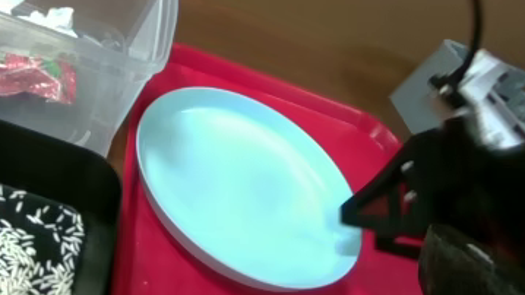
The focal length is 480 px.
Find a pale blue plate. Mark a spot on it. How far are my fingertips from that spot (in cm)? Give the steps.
Where the fingertips would meet: at (188, 249), depth ≈ 9.5 cm
Pale blue plate: at (246, 187), depth ≈ 36.7 cm
Ahead = object depth - fingertip depth = 36.7 - 9.5 = 27.2 cm
Right of the fingertips ≈ 4.2 cm
Down from the fingertips ≈ 4.8 cm
Straight-line distance = sqrt(ahead^2 + right^2 + down^2) = sqrt(27.2^2 + 4.2^2 + 4.8^2) = 27.9 cm
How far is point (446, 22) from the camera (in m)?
0.657
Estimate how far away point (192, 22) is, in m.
0.559
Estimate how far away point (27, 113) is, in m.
0.270
